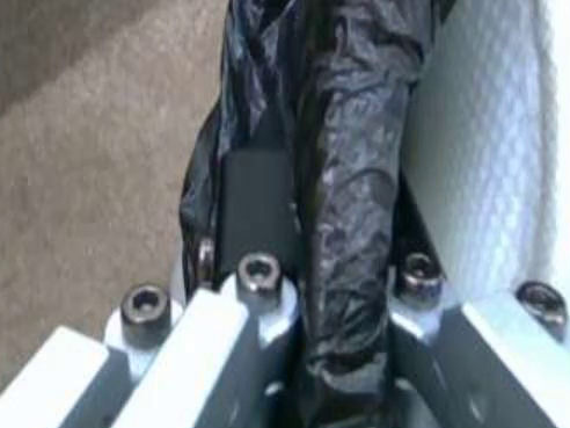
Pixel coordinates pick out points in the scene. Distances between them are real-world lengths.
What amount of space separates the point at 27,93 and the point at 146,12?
144 millimetres

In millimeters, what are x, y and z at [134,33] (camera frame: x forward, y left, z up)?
(571, 156, 141)

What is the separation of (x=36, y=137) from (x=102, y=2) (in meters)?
0.138

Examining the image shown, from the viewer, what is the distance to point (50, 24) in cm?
53.6

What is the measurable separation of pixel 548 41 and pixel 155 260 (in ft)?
1.395

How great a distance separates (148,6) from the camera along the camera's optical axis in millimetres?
587

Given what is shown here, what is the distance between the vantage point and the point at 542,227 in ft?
0.393

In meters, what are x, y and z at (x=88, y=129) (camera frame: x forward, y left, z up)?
(0.517, 0.184, 0.060)

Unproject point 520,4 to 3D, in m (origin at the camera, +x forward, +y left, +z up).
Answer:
(0.121, -0.050, 0.034)

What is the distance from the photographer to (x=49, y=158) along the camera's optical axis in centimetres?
49.4

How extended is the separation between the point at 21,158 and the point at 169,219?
13.6cm

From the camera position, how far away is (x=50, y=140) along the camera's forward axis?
0.499m

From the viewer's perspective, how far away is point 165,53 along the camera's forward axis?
1.891ft

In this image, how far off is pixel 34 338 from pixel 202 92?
0.242m

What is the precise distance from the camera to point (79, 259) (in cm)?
47.6

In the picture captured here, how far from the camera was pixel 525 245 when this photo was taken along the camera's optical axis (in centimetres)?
12.4

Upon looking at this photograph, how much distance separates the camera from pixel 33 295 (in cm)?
45.3

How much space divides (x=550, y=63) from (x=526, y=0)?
0.038 ft
